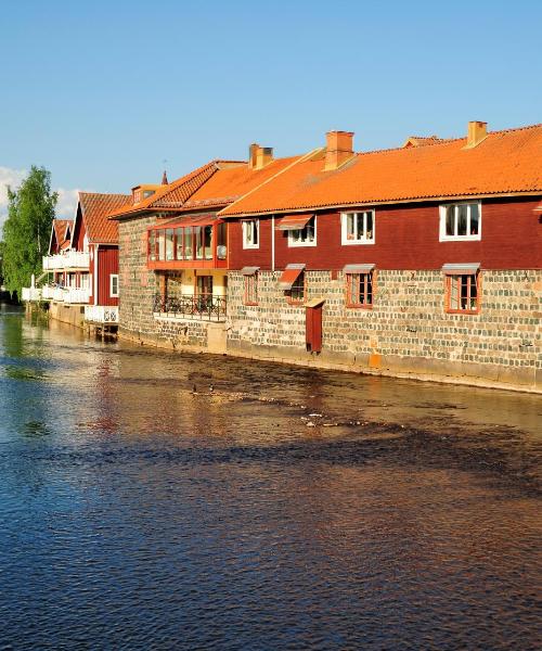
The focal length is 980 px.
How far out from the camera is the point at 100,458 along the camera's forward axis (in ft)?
63.5

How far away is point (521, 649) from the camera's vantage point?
9.61 m

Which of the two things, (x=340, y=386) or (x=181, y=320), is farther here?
(x=181, y=320)

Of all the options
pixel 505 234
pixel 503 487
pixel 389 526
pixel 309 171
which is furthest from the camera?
pixel 309 171

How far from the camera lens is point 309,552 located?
1277 centimetres

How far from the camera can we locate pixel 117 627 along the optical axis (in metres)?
10.1

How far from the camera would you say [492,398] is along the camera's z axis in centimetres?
3025

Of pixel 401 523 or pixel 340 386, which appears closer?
pixel 401 523

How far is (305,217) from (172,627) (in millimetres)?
32085

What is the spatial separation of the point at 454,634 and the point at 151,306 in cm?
4739

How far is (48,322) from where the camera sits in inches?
3145

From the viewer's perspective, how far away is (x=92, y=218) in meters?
73.7

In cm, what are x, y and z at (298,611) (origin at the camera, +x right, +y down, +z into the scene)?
(30, 308, 1062)

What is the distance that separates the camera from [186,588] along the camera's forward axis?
11.3m

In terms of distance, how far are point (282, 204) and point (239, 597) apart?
33.1 m

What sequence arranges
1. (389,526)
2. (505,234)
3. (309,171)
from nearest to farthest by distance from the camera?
(389,526)
(505,234)
(309,171)

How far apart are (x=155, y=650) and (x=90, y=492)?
272 inches

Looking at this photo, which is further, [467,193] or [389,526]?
[467,193]

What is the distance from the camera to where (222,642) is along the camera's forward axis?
9781 mm

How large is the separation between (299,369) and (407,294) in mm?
6055

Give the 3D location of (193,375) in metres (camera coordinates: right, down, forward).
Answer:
(-2.96, 1.92, 37.56)

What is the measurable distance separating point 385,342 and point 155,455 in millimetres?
19203

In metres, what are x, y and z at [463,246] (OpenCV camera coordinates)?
(6.71, -2.74, 34.34)
